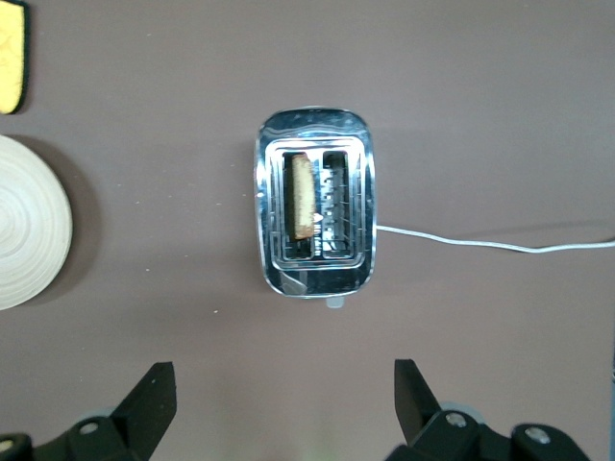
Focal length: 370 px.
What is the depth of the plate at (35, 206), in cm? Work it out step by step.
Actual size ≈ 24.2 cm
Opposite edges: (36, 155), (36, 294)
Apparent size = 294 - 155 = 139 px
Distance = focal length * actual size / apparent size = 370 * 24.2 / 139 = 64.4 cm
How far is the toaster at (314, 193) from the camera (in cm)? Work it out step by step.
Actual size ≈ 24.5 cm
Opposite edges: (311, 107), (319, 297)
Apparent size = sqrt((319 - 311)^2 + (297 - 107)^2) = 190 px
Distance = focal length * actual size / apparent size = 370 * 24.5 / 190 = 47.7 cm
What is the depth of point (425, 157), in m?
0.656
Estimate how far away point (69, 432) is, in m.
0.103
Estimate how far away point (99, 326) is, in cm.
67.5
